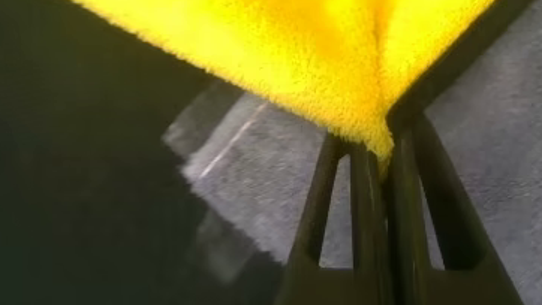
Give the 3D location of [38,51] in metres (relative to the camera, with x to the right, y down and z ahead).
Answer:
(-0.067, -0.030, 0.150)

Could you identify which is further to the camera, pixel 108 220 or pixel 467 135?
pixel 108 220

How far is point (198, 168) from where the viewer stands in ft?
0.49

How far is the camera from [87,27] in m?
0.15

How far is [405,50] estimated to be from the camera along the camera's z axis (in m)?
0.12

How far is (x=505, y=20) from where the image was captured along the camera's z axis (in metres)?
0.13

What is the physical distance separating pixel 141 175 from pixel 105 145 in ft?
0.04

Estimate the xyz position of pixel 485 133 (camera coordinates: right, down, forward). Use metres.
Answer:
(0.063, -0.005, 0.135)

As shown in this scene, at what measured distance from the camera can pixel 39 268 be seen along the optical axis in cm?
16.6

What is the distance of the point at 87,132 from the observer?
0.504 ft

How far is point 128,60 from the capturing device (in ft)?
0.48

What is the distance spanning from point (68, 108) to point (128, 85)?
0.064 feet

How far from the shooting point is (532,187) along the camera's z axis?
137 millimetres

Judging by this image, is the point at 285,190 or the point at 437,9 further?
the point at 285,190

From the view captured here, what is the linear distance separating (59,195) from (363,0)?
0.357ft

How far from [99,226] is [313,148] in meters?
0.07

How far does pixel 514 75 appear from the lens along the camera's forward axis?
130 mm

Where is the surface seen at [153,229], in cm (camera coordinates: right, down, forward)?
(-3.6, 2.4, 15.9)

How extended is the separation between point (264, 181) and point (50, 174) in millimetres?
66

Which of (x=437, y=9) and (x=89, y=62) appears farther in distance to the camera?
(x=89, y=62)

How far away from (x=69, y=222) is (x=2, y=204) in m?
0.02
